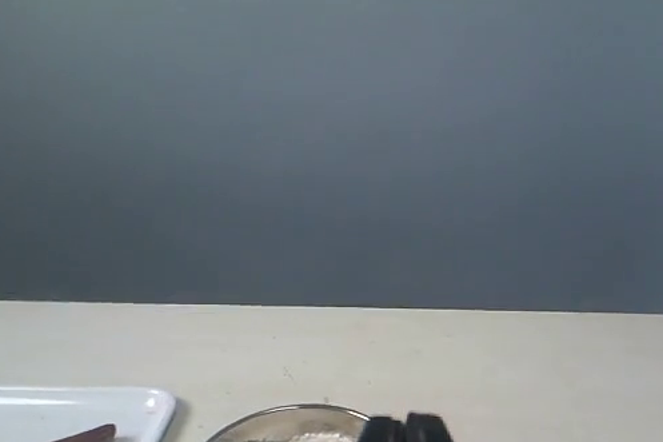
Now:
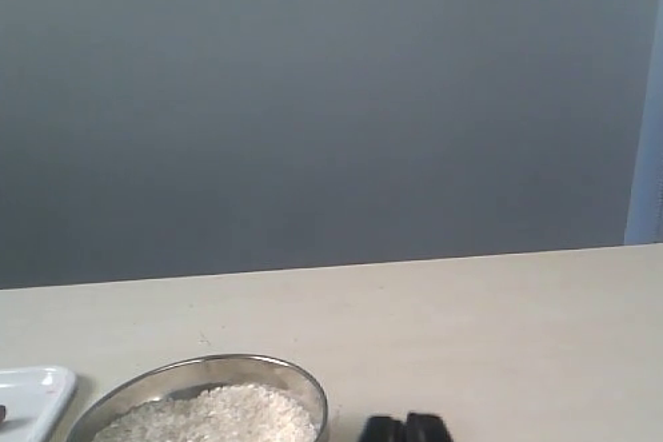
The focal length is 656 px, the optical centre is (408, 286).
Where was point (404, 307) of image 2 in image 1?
[472, 360]
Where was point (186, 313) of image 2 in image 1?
[270, 344]
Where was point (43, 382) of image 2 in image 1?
[147, 403]
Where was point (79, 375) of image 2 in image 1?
[177, 400]
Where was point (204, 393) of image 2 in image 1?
[295, 437]
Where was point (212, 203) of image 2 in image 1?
[292, 230]
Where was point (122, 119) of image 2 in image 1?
[219, 148]
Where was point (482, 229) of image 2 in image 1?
[545, 274]
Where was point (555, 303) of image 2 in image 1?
[618, 371]
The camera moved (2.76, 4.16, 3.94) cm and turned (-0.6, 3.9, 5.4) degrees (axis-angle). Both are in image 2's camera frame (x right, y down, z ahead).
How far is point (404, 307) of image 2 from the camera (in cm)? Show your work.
In image 1: (472, 360)
Lens distortion: small
With the camera's turn undone = (472, 360) rotated by (0.6, -3.9, -5.4) degrees = (433, 349)
Parallax in y = 349 - 307 = 42 px
Pixels from centre = 349 - 286 = 63 px
Depth = (focal length × move down - pixels from centre × move ahead) / parallax = (656 × 4.16 - 63 × 3.94) / 42 = (2728.96 - 248.22) / 42 = 2480.74 / 42 = 59.1 cm
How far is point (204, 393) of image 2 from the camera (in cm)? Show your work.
In image 1: (295, 437)
Lens distortion: small
With the camera's turn undone = (295, 437) rotated by (0.6, -3.9, -5.4) degrees = (263, 444)
Parallax in x = 263 - 204 = 59 px
Pixels from centre = 263 - 408 = -145 px
Depth = (focal length × move right - pixels from centre × move ahead) / parallax = (656 × 2.76 - (-145) × 3.94) / 59 = (1810.56 - (-571.3)) / 59 = 2381.86 / 59 = 40.4 cm
